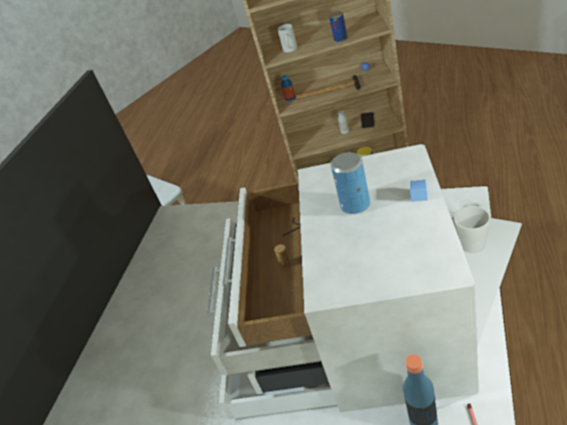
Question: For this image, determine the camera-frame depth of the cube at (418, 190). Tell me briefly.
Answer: Approximately 44.2 inches.

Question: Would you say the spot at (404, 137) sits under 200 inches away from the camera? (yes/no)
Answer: Yes.

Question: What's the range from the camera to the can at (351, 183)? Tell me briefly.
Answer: Its depth is about 43.4 inches.

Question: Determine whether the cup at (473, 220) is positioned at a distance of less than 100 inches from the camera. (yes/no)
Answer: Yes.

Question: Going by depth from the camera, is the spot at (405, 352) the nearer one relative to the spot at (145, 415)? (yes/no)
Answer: Yes.

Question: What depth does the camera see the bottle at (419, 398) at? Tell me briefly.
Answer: Somewhere near 41.3 inches.

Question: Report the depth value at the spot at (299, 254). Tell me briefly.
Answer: Roughly 48.6 inches.

